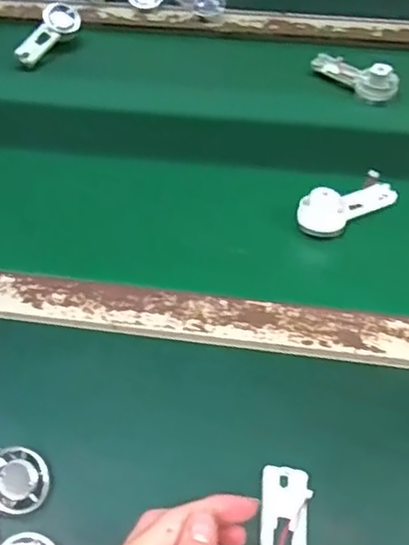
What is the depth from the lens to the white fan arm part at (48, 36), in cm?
72.5
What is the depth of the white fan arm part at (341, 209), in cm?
53.1
